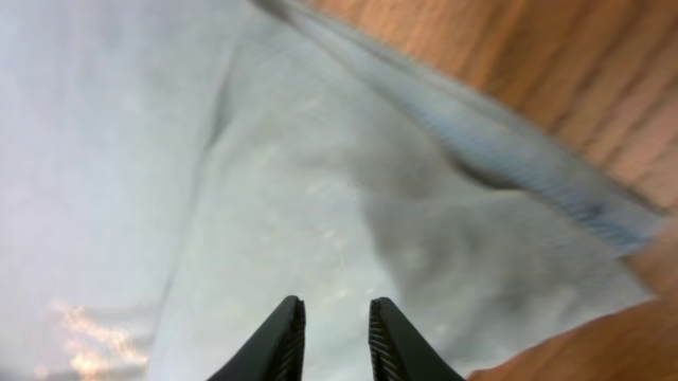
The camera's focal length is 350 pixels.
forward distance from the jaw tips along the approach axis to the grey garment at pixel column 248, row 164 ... 6.7 centimeters.
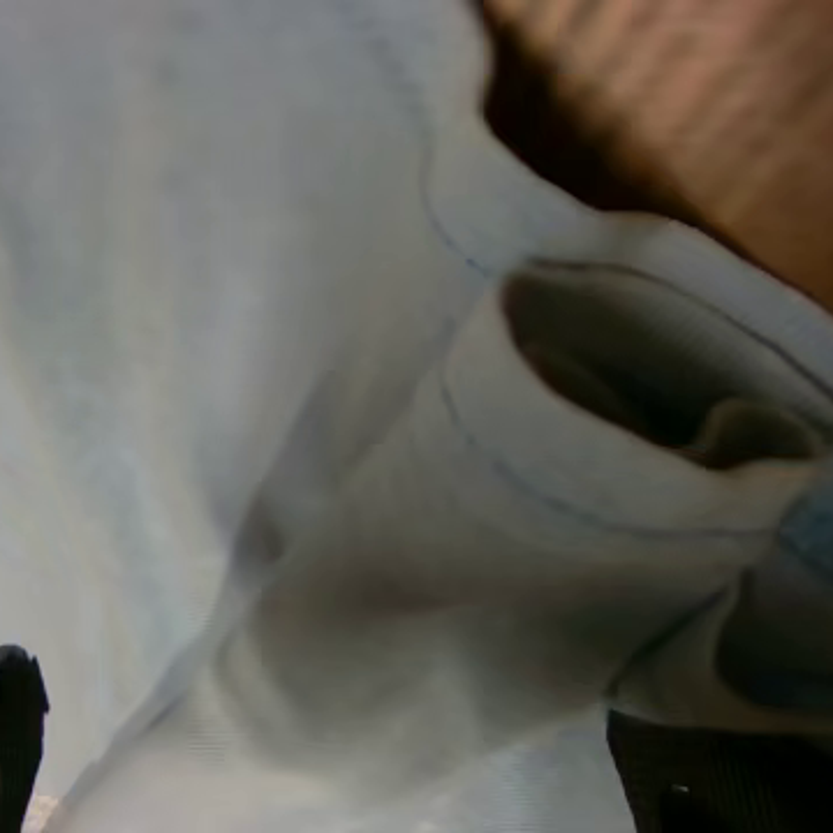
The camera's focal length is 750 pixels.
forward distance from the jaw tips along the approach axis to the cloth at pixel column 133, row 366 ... 4.3 centimeters.
